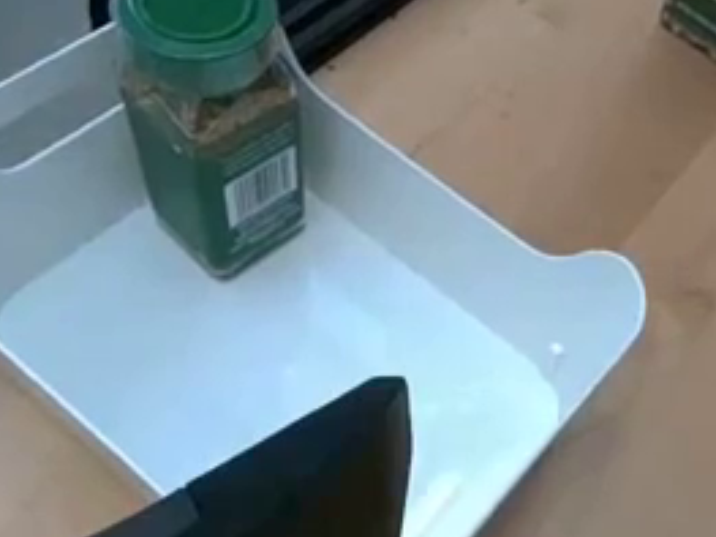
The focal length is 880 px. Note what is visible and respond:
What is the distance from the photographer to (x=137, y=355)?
1.078 feet

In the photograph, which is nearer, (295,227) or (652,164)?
(295,227)

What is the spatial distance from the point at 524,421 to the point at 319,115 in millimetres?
133

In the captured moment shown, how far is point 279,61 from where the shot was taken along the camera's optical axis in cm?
28.8

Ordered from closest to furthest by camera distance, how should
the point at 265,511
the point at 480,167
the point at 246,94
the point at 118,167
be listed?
the point at 265,511
the point at 246,94
the point at 118,167
the point at 480,167

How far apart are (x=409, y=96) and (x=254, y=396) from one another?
0.160 m

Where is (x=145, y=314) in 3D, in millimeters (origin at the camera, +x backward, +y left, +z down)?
(-337, 72, 16)

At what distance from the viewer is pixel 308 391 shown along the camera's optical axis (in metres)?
0.322

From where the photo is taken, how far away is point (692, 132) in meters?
0.400

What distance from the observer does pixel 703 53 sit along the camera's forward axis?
43.0 cm

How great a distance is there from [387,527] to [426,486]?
212 mm

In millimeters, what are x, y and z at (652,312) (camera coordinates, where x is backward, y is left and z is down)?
(-345, -119, 18)

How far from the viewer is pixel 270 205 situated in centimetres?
32.7

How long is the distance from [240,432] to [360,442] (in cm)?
23.1

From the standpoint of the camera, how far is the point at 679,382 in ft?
1.073

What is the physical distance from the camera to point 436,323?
0.338 m

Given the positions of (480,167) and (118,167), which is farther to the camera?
(480,167)

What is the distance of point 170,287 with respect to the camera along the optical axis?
0.343 metres

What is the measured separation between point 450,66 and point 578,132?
0.068 m

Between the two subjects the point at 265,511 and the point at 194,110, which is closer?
the point at 265,511

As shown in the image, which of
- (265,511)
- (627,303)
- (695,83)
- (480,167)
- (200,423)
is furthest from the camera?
(695,83)

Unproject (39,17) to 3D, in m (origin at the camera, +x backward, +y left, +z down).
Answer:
(-1.632, 0.516, -0.419)

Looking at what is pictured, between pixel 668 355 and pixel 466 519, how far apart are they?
0.345 ft
